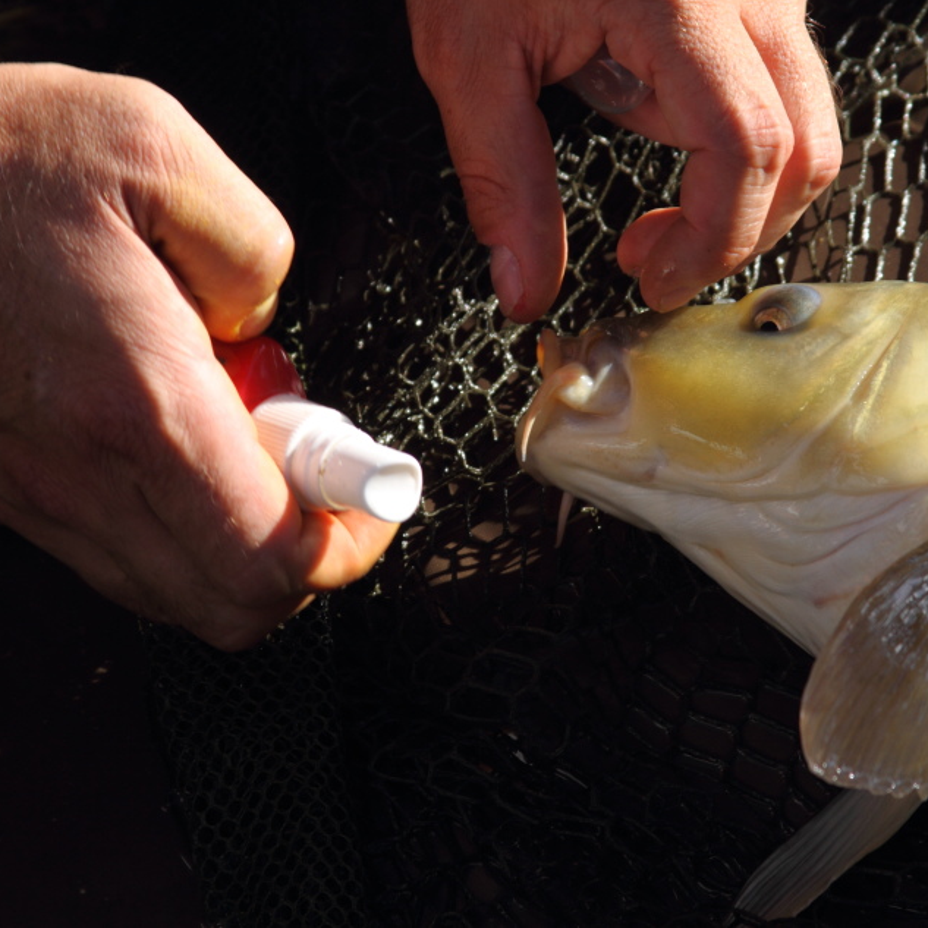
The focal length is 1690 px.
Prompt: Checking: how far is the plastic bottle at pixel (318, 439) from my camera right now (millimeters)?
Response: Approximately 365 millimeters.

